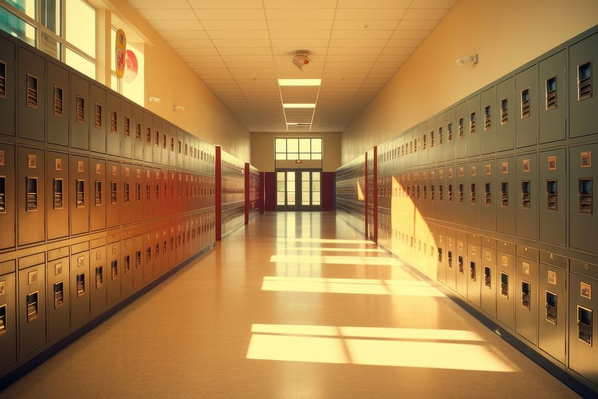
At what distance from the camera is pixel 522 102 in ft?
12.5

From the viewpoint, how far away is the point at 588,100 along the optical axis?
290 centimetres

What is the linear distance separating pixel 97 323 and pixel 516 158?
14.3 feet

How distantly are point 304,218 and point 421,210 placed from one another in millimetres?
13974

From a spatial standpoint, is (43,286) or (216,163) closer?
(43,286)

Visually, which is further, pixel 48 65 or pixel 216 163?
pixel 216 163

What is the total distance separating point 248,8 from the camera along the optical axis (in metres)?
7.67

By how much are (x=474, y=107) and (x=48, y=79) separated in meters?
4.14

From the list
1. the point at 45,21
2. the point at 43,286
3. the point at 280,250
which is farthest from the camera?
the point at 280,250

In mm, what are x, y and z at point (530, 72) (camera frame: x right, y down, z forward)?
(1917, -1054, 3660)

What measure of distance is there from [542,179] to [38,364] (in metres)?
4.20

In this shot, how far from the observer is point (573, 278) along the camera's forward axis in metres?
3.09

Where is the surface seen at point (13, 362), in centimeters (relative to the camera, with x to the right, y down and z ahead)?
(-197, 112, 309)

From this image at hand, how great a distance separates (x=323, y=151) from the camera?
26.6 metres

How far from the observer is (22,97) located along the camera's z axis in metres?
3.19

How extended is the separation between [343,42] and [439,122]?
14.0ft

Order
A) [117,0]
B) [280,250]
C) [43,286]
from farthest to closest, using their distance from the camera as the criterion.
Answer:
1. [280,250]
2. [117,0]
3. [43,286]

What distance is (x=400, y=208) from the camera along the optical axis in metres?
8.78

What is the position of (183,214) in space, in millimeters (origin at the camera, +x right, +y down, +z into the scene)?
(-2123, 271, 8206)

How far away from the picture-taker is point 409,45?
32.1ft

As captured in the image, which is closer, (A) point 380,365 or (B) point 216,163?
(A) point 380,365

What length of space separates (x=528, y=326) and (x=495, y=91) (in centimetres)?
221

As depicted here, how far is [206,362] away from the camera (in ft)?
11.6
